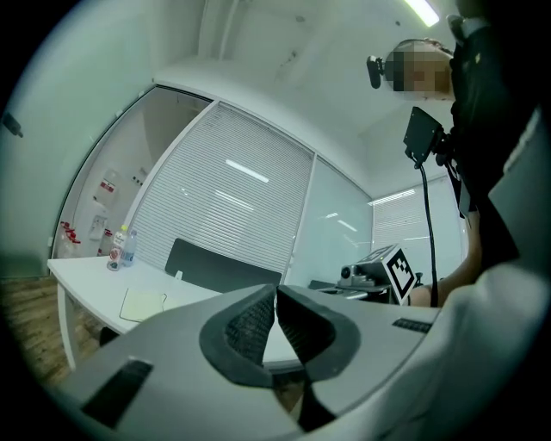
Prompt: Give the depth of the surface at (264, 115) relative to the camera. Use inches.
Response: approximately 49.1 inches

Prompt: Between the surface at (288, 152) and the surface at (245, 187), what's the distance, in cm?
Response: approximately 64.5 centimeters

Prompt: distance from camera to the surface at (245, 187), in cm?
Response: approximately 101.3 centimeters

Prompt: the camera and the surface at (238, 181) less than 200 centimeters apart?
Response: yes

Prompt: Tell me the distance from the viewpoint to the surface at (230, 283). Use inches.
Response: approximately 31.2 inches

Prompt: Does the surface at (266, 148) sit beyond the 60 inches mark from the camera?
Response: no

